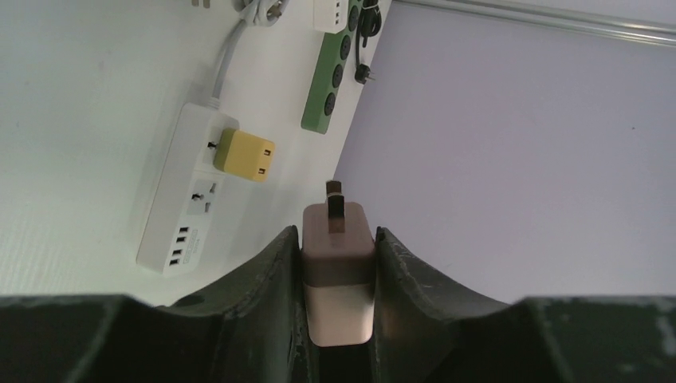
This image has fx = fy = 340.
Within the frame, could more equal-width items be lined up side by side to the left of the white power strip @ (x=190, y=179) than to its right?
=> no
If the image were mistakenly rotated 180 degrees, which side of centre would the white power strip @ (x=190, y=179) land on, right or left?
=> right
